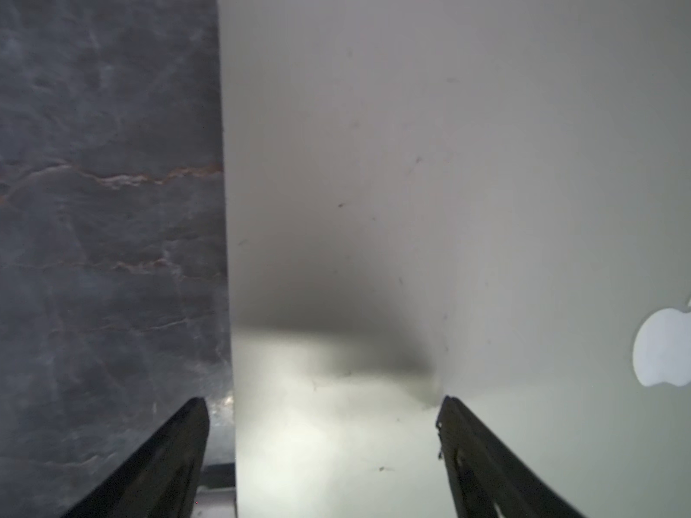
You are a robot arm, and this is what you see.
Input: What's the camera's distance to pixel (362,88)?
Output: around 88mm
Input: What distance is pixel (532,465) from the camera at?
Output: around 126mm
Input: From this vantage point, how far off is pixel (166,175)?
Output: around 86mm
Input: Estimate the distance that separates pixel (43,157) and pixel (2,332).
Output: around 60mm
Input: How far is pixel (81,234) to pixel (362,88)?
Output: around 99mm
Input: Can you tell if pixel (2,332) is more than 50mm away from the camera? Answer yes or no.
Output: yes
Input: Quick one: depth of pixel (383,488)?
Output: around 126mm
